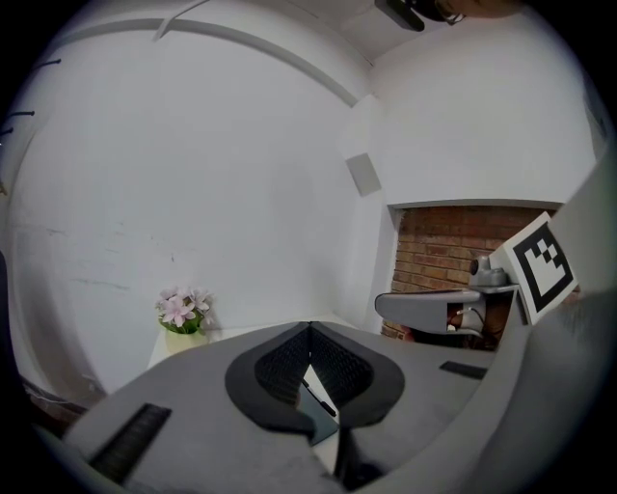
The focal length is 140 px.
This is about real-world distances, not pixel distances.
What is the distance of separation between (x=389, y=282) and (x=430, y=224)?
43.0 centimetres

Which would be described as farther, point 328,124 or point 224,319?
point 328,124

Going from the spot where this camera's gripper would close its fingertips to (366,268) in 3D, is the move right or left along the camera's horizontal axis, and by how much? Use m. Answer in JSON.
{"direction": "right", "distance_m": 0.322}

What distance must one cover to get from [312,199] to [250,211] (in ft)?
1.009

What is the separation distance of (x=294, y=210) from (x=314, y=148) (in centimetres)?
36.9

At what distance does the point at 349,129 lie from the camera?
793 millimetres

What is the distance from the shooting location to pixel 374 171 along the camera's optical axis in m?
0.709

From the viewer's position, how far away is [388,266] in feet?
2.738

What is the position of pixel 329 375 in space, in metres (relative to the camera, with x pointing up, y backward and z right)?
(-0.084, -0.075, 0.013)

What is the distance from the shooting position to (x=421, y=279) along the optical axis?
0.696m

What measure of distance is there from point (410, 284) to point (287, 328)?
914 mm

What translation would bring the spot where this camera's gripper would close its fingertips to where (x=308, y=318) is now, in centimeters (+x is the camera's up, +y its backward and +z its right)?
(-32.6, -59.7, -0.8)

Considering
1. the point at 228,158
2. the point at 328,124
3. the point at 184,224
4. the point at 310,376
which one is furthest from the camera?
the point at 328,124

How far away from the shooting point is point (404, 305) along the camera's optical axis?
0.377 feet

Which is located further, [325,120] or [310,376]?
[325,120]

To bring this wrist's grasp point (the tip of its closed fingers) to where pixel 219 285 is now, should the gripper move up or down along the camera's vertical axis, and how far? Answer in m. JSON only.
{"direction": "down", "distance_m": 0.091}

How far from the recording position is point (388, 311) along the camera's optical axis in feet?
0.414

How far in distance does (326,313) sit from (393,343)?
0.792 meters

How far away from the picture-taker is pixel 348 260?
2.810 feet

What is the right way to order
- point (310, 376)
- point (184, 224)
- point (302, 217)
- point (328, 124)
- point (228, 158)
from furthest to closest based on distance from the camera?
point (328, 124) → point (302, 217) → point (228, 158) → point (184, 224) → point (310, 376)

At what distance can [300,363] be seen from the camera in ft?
0.275

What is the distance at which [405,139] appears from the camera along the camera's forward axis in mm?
672

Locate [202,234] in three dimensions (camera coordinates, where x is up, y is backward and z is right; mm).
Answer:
(38, -440, -368)

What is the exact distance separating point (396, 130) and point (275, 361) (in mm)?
1195

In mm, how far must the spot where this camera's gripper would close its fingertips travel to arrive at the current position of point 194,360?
88

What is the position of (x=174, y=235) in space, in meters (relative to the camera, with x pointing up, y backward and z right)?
(0.033, -0.383, -0.451)

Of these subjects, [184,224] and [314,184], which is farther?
[314,184]
